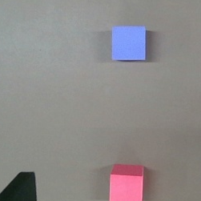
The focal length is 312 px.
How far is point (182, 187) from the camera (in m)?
0.627
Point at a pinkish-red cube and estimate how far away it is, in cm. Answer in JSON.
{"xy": [126, 186], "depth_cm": 57.2}
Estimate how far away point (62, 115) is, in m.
0.625
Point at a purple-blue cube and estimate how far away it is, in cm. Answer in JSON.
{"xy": [129, 44], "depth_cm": 56.1}
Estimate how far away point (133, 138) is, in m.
0.625
